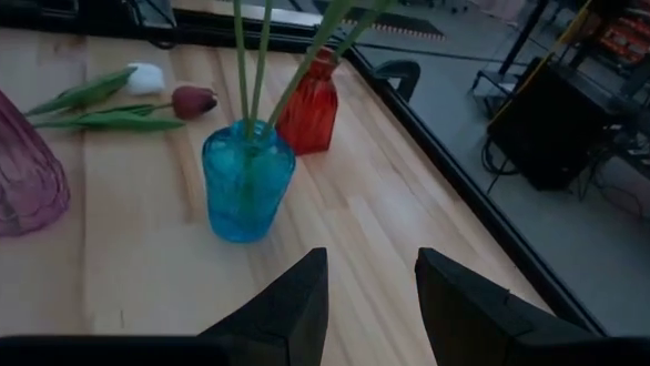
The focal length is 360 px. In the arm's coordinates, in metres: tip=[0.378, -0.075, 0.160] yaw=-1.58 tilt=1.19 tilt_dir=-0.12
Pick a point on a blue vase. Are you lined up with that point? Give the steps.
Blue vase: at (247, 162)
Spot straight below the gripper: below the picture
Gap right in the picture: about -0.058 m
Gap up in the picture: about 0.135 m
Picture right, in the arm's axes = (cos(yaw), sin(yaw)) = (cos(-1.58), sin(-1.58)) = (-0.009, -1.000)
Picture up, in the arm's axes = (-sin(yaw), cos(yaw)) = (1.000, -0.009)
Move = gap right * picture right + gap up * picture up = -0.058 * (-0.009, -1.000) + 0.135 * (1.000, -0.009) = (0.136, 0.057) m
Goal = tip + move = (0.378, -0.075) + (0.136, 0.057) = (0.514, -0.018) m
Length of the move = sqrt(0.136^2 + 0.057^2) = 0.147 m
Lined up (within 0.02 m)? 0.147 >= 0.02, so no
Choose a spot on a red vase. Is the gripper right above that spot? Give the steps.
Red vase: at (305, 123)
Spot straight below the gripper: below the picture
Gap right in the picture: about -0.019 m
Gap up in the picture: about 0.270 m
Picture right, in the arm's axes = (cos(yaw), sin(yaw)) = (cos(-1.58), sin(-1.58)) = (-0.009, -1.000)
Picture up, in the arm's axes = (-sin(yaw), cos(yaw)) = (1.000, -0.009)
Move = gap right * picture right + gap up * picture up = -0.019 * (-0.009, -1.000) + 0.270 * (1.000, -0.009) = (0.270, 0.017) m
Goal = tip + move = (0.378, -0.075) + (0.270, 0.017) = (0.648, -0.058) m
Length of the move = sqrt(0.270^2 + 0.017^2) = 0.271 m
Lined up (within 0.02 m)? 0.271 >= 0.02, so no
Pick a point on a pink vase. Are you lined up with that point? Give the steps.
Pink vase: at (26, 192)
Spot straight below the gripper: below the picture
Gap right in the picture: about -0.201 m
Gap up in the picture: about 0.114 m
Picture right, in the arm's axes = (cos(yaw), sin(yaw)) = (cos(-1.58), sin(-1.58)) = (-0.009, -1.000)
Picture up, in the arm's axes = (-sin(yaw), cos(yaw)) = (1.000, -0.009)
Move = gap right * picture right + gap up * picture up = -0.201 * (-0.009, -1.000) + 0.114 * (1.000, -0.009) = (0.116, 0.200) m
Goal = tip + move = (0.378, -0.075) + (0.116, 0.200) = (0.494, 0.125) m
Length of the move = sqrt(0.116^2 + 0.200^2) = 0.231 m
Lined up (within 0.02 m)? 0.231 >= 0.02, so no
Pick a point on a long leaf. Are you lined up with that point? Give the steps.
Long leaf: at (92, 92)
Spot straight below the gripper: below the picture
Gap right in the picture: about -0.234 m
Gap up in the picture: about 0.268 m
Picture right, in the arm's axes = (cos(yaw), sin(yaw)) = (cos(-1.58), sin(-1.58)) = (-0.009, -1.000)
Picture up, in the arm's axes = (-sin(yaw), cos(yaw)) = (1.000, -0.009)
Move = gap right * picture right + gap up * picture up = -0.234 * (-0.009, -1.000) + 0.268 * (1.000, -0.009) = (0.270, 0.232) m
Goal = tip + move = (0.378, -0.075) + (0.270, 0.232) = (0.648, 0.157) m
Length of the move = sqrt(0.270^2 + 0.232^2) = 0.356 m
Lined up (within 0.02 m)? 0.356 >= 0.02, so no
